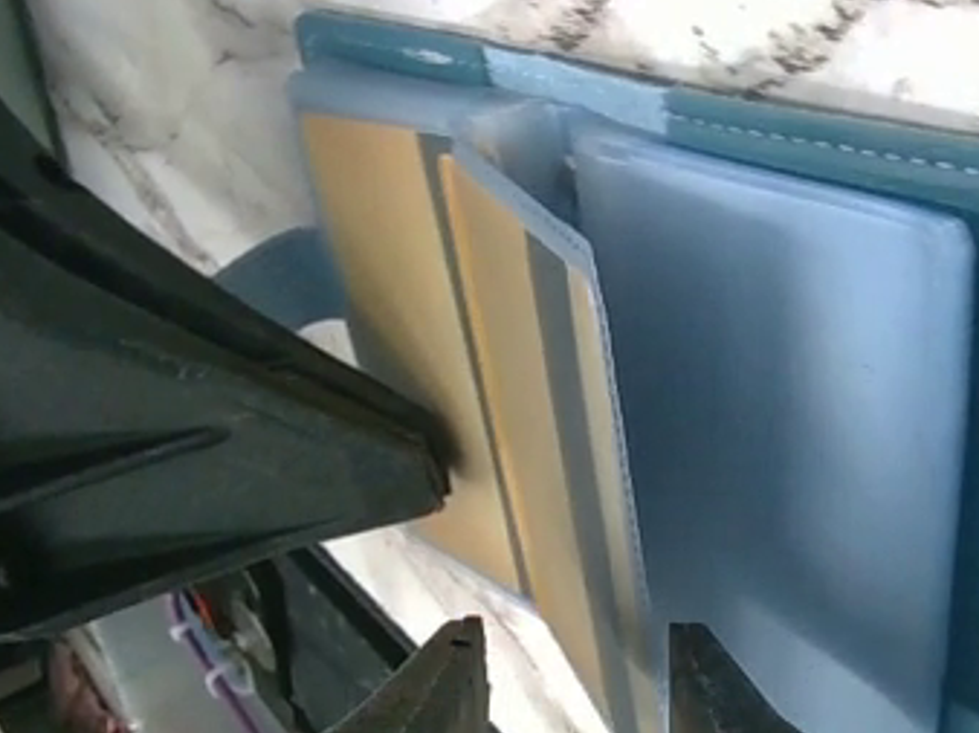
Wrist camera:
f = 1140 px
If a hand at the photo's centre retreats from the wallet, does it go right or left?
left
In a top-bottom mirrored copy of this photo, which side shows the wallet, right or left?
right
